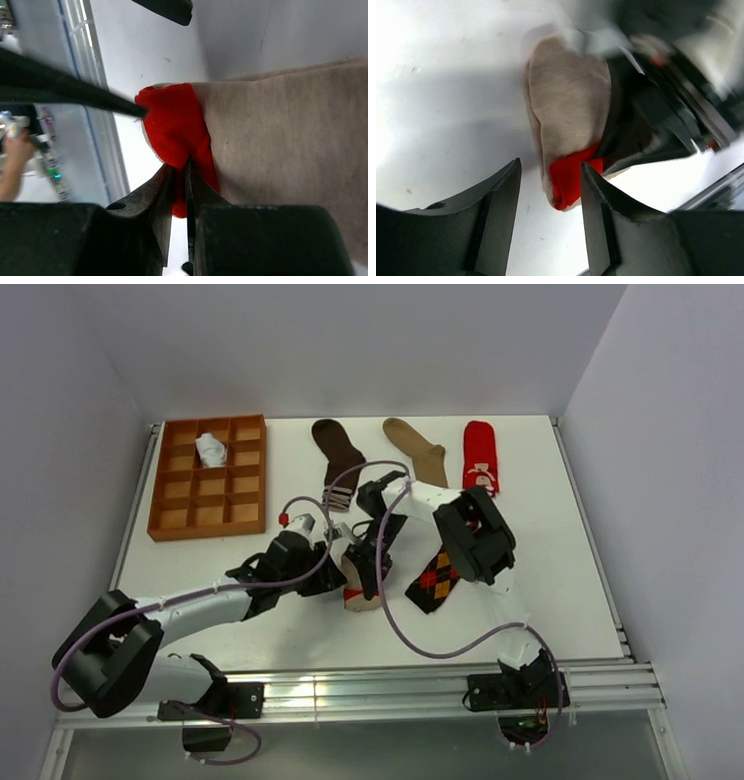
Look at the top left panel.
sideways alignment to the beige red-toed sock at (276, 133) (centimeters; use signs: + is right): 4.7
